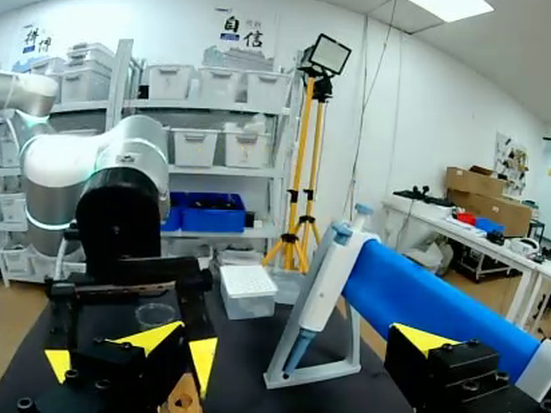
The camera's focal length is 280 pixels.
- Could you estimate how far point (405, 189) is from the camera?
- 2.81 m
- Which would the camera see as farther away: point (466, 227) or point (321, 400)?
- point (466, 227)
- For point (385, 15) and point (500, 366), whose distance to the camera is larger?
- point (385, 15)
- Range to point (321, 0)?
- 2.15 m
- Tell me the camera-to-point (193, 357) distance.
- 0.16 m
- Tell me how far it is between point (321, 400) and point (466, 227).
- 1.77 m
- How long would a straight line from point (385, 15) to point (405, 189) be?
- 1.88 m
